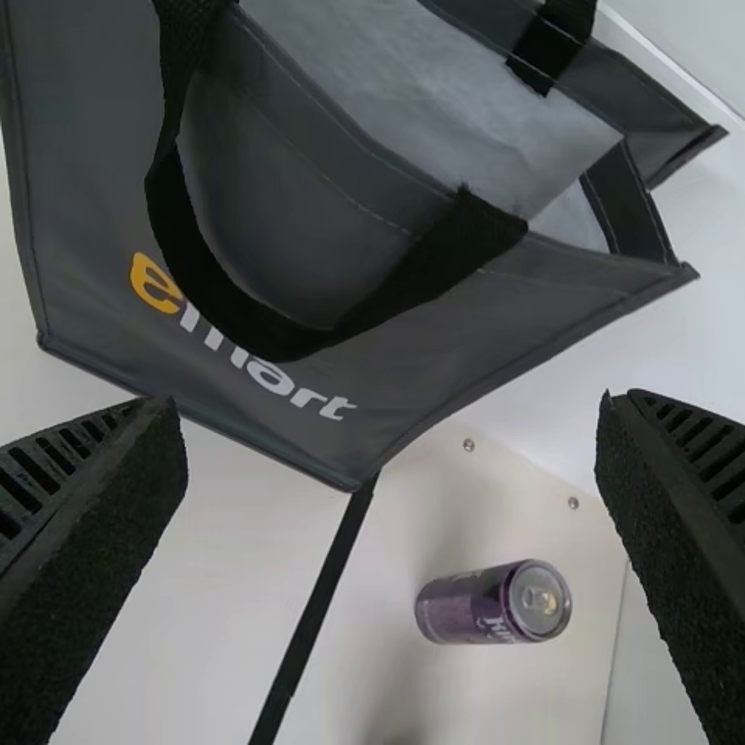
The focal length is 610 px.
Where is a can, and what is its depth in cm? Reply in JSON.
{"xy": [492, 604], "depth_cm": 44.0}
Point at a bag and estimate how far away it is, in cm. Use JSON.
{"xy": [309, 202], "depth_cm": 22.8}
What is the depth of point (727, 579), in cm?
6.9
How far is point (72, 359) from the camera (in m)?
0.489
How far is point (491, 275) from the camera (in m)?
0.242
